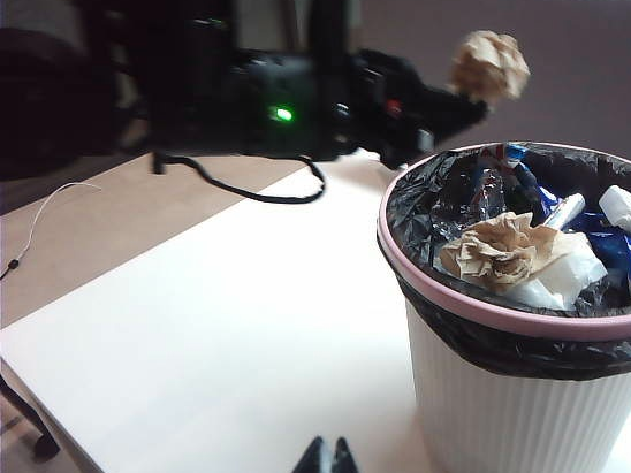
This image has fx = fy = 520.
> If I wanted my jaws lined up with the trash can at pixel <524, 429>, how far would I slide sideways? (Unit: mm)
117 millimetres to the right
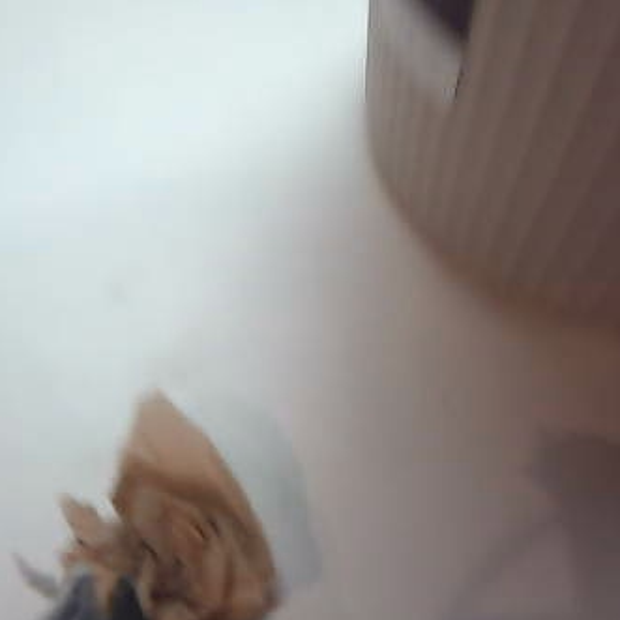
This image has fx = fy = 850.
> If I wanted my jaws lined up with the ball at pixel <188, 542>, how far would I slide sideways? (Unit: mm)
8 millimetres to the right
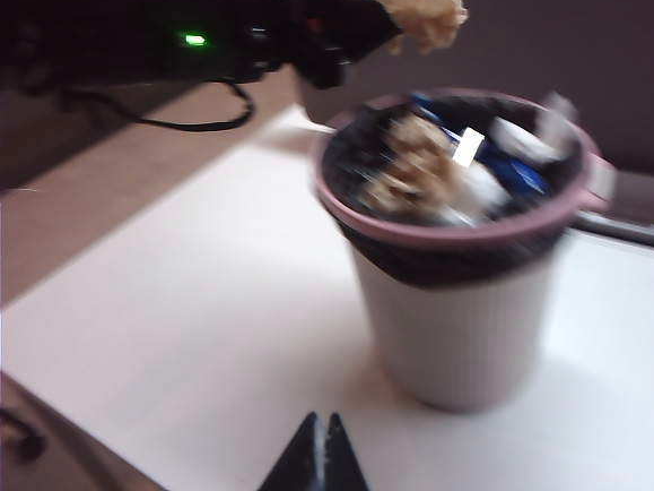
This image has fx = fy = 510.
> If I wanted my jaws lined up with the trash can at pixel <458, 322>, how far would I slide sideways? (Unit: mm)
82 millimetres to the right
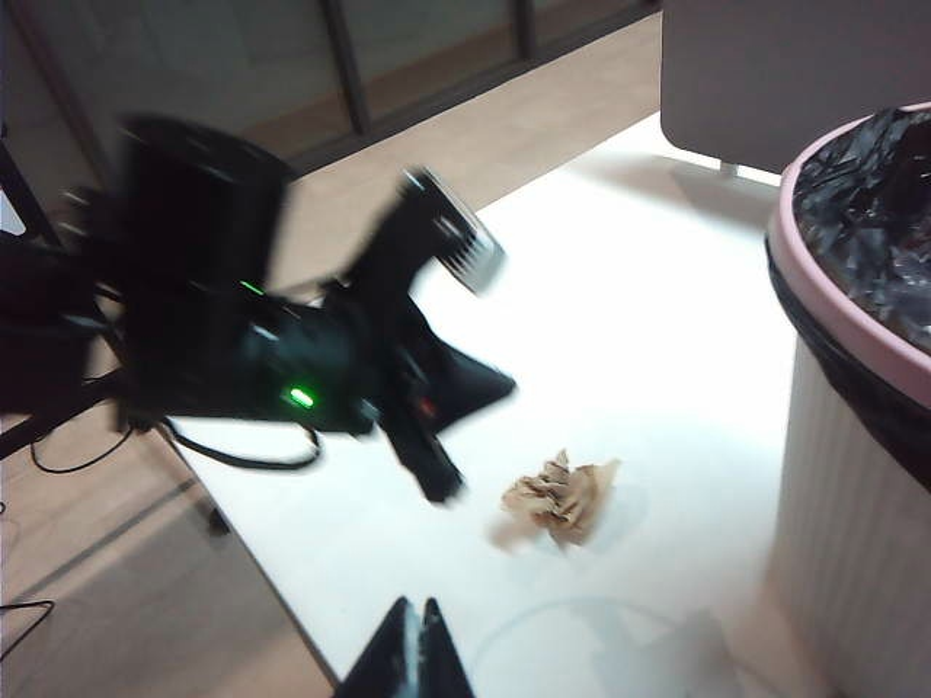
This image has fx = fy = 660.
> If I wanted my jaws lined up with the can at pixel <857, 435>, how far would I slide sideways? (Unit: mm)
155 millimetres to the right
